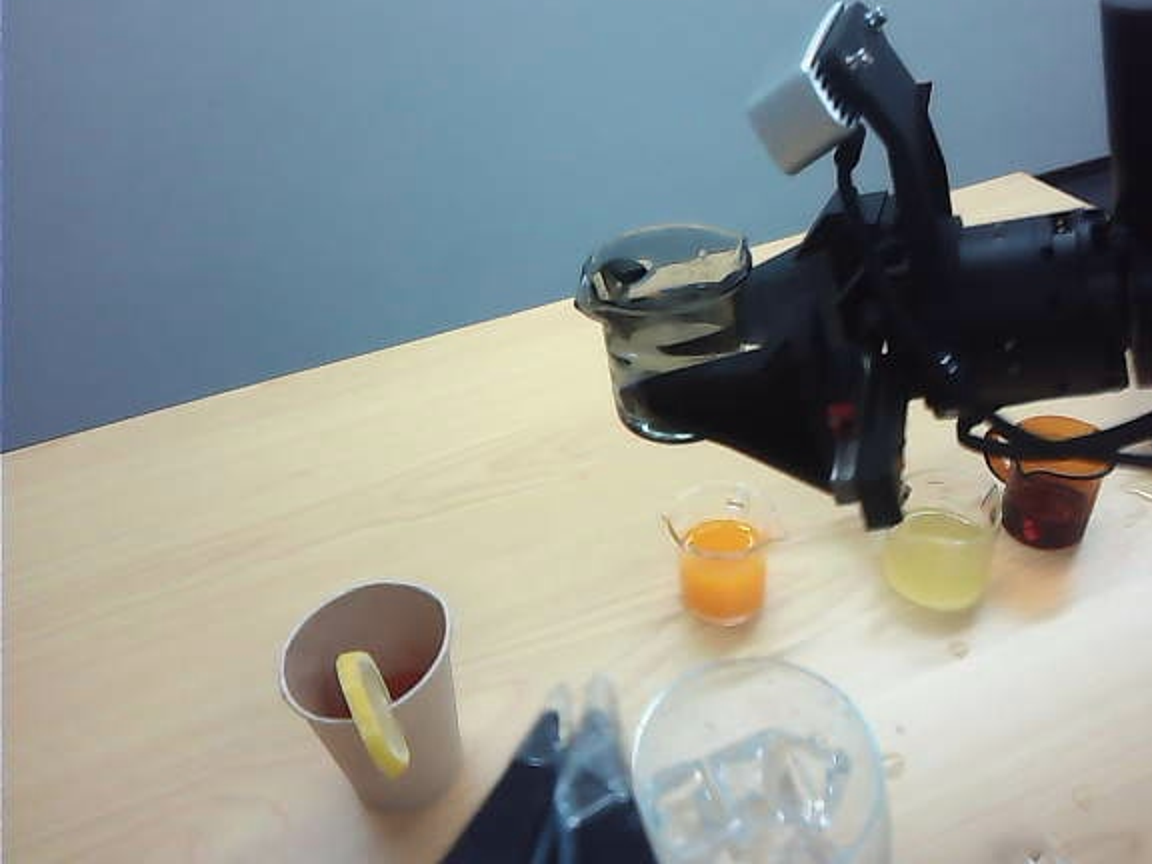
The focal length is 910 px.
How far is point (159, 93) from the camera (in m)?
1.136
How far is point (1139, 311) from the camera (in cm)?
24.9
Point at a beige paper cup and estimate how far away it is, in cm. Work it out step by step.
Location: (389, 619)
Edges: (359, 586), (379, 809)
Apparent size = √((379 − 359)² + (809 − 586)²) = 224 px
Real size ≈ 10.5 cm
Depth = focal length × real size / apparent size = 910 × 10.5 / 224 = 42.7 cm
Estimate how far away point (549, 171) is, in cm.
132.2
